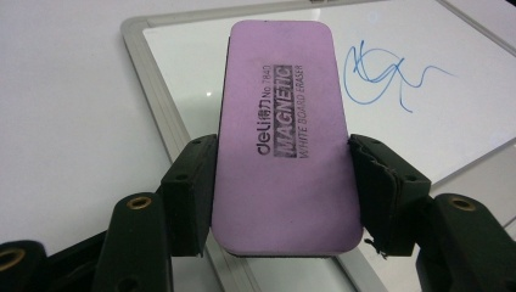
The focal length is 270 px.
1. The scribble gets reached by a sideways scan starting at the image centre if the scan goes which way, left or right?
right
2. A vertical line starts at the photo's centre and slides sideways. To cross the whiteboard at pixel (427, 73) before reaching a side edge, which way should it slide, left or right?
right
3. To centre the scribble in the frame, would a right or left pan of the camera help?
right
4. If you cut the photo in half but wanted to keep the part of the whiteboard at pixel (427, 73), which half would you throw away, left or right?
left
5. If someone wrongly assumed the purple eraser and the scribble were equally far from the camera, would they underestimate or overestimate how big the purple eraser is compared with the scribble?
overestimate
